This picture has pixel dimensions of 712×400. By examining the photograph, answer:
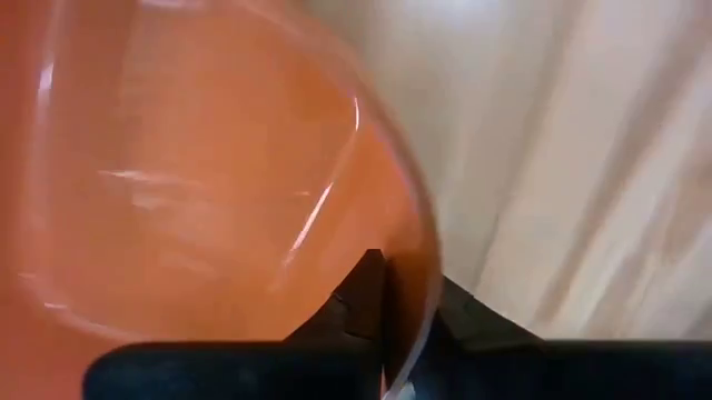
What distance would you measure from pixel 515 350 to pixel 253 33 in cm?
16.1

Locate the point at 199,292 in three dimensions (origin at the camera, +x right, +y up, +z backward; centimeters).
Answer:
(-9.2, -5.2, -20.7)

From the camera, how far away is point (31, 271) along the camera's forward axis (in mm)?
189

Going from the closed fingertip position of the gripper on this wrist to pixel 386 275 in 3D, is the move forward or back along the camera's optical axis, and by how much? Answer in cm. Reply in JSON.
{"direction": "back", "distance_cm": 2.1}

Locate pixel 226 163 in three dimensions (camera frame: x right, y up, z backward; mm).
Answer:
(-67, 20, -181)

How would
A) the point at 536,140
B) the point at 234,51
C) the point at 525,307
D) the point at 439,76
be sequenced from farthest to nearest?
the point at 525,307 → the point at 536,140 → the point at 439,76 → the point at 234,51

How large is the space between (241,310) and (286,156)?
9.8 centimetres

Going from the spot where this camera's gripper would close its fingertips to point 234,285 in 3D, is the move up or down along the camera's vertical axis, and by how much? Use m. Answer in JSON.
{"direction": "down", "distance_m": 0.028}

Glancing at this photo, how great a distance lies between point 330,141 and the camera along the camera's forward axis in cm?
17.8

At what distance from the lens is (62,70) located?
157 mm

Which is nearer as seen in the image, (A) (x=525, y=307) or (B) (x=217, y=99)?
(B) (x=217, y=99)

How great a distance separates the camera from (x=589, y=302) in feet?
0.89

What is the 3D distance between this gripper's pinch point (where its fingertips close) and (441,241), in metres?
0.13

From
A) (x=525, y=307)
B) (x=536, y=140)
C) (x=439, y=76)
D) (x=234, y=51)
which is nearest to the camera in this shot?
(x=234, y=51)

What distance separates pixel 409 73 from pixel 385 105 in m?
0.02

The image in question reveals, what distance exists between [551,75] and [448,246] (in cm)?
11.4

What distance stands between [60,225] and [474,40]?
22.8 cm

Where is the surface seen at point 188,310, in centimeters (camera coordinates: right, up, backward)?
(-10.0, -6.3, -21.0)

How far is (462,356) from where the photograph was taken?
5.5cm

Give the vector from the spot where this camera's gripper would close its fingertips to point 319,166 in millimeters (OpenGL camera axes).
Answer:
(-30, 38, -73)

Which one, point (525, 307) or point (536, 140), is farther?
point (525, 307)

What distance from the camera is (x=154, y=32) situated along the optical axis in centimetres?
15.5

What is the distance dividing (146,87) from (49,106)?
4.4cm

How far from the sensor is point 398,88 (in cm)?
18.1

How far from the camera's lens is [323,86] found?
168mm

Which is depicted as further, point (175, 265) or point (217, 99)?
point (175, 265)

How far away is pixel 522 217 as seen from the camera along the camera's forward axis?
8.93 inches
